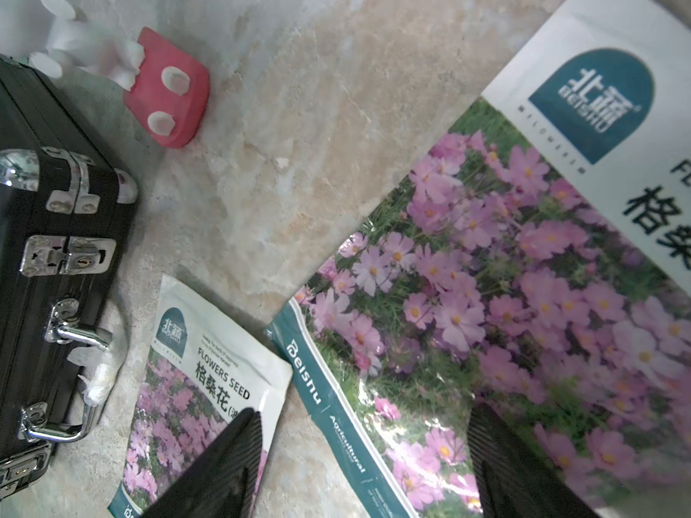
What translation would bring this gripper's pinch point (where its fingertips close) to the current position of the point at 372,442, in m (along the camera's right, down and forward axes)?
(0.006, 0.019, 0.023)

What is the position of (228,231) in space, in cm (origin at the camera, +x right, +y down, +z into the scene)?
(-6.4, -1.4, 16.2)

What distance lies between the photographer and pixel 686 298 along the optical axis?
0.243ft

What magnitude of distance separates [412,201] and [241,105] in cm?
11.0

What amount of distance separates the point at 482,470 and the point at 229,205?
0.513 feet

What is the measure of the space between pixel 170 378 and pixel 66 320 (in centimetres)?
9.2

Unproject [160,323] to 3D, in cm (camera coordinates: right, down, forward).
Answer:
(-11.3, 3.7, 18.4)

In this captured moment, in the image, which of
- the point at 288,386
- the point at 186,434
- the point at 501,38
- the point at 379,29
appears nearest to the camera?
the point at 501,38

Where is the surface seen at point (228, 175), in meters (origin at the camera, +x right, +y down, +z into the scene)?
(-0.064, -0.043, 0.163)

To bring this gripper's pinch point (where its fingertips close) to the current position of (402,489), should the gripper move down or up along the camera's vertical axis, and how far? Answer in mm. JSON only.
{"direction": "down", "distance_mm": 32}

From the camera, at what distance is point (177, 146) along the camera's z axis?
0.178 metres

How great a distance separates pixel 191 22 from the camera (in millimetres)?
180

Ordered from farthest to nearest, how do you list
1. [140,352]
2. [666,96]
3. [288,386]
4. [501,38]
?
1. [140,352]
2. [288,386]
3. [501,38]
4. [666,96]

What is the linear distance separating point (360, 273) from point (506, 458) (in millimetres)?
73

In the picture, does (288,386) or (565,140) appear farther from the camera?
(288,386)

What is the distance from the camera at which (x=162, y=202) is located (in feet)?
0.632

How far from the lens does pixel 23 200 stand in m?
0.160

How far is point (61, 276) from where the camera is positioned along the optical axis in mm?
191

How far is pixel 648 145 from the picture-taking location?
0.255ft

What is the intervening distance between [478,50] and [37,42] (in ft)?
0.665

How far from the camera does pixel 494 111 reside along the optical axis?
9.7 centimetres

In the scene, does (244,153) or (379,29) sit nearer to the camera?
(379,29)

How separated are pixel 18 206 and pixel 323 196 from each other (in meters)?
0.164

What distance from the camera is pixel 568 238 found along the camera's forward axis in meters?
0.087

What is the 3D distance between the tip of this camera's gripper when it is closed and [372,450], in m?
0.032

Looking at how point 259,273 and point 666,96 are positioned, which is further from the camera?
point 259,273

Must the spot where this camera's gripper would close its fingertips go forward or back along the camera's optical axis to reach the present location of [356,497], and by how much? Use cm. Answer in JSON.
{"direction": "forward", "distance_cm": 2.6}
